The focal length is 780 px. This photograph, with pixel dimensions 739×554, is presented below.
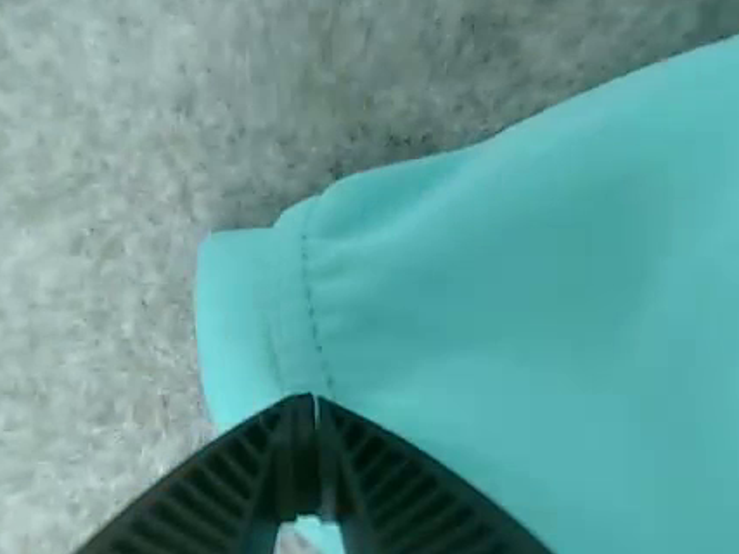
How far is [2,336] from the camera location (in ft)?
0.526

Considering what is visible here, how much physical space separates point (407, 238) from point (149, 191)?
53 mm

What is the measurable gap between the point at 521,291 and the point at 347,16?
6.0 centimetres

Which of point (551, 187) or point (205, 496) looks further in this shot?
point (551, 187)

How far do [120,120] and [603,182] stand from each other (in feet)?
0.300

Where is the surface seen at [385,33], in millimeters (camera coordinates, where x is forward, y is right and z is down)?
(146, 3, -45)

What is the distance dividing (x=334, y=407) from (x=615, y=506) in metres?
0.058

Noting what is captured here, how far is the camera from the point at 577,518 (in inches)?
5.75

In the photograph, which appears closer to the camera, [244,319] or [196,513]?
[196,513]

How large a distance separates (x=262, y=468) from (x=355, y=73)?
0.076 metres

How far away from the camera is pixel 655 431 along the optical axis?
14.3cm

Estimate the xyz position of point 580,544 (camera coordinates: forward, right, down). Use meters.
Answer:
(0.147, 0.040, 0.050)

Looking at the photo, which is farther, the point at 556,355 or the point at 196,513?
the point at 556,355

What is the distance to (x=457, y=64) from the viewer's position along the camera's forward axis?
0.146 metres

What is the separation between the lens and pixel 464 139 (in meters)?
0.147

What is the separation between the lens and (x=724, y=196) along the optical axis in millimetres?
136

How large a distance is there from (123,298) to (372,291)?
0.053 m

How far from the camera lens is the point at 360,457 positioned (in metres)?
0.116

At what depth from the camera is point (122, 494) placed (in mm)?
164

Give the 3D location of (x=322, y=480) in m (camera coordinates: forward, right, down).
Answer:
(0.123, -0.007, 0.032)

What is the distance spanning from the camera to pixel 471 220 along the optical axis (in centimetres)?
13.9
